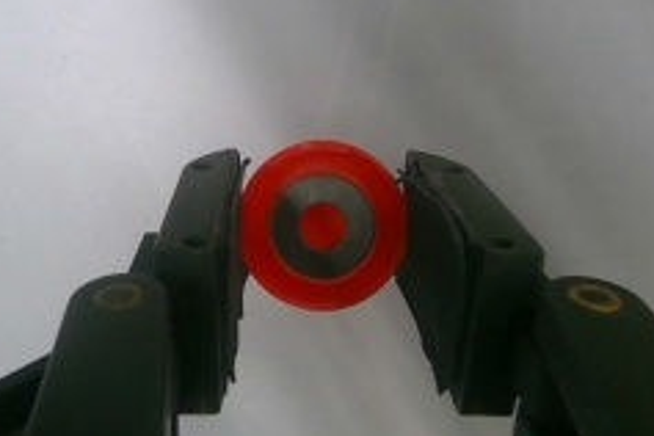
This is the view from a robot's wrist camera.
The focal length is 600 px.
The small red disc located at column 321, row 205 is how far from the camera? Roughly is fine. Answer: Roughly 0.09m.
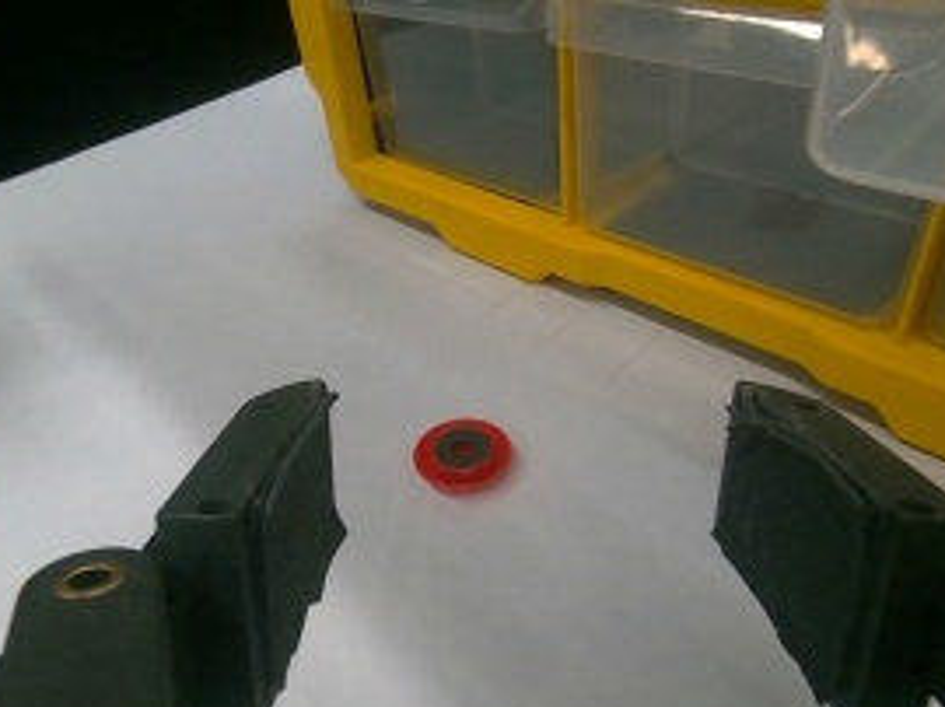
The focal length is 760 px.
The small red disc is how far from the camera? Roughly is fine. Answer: Roughly 0.23m.
